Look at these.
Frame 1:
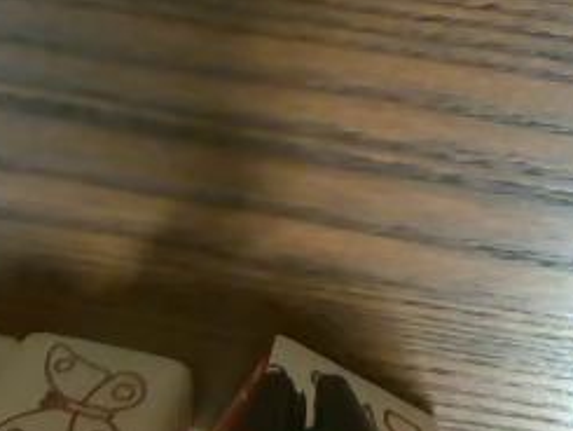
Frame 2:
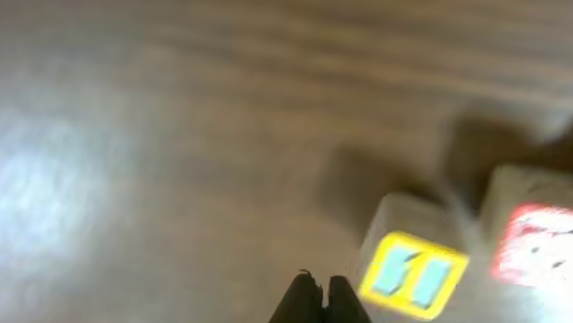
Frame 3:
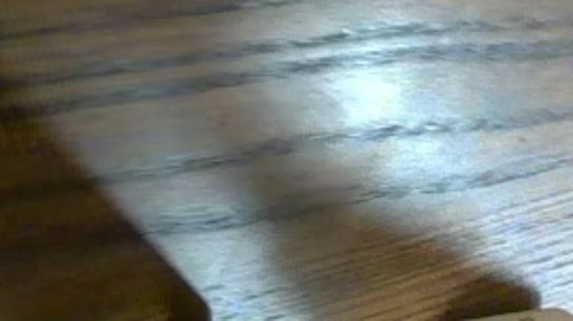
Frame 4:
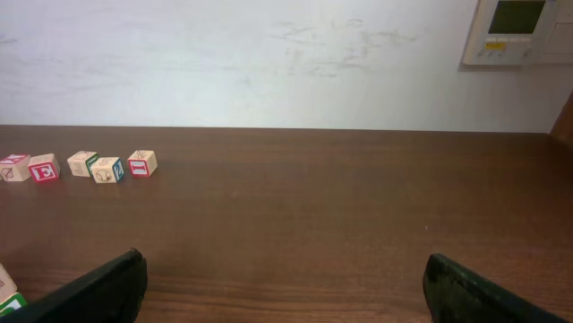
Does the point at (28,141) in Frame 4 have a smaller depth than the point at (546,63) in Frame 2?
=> no
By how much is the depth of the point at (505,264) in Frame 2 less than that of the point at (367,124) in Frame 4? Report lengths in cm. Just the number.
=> 47.5
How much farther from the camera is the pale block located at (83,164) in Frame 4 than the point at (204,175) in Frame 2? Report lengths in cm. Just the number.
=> 24.7
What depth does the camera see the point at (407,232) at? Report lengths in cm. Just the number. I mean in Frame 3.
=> 10.9
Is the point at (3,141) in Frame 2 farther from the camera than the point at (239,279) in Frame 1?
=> yes
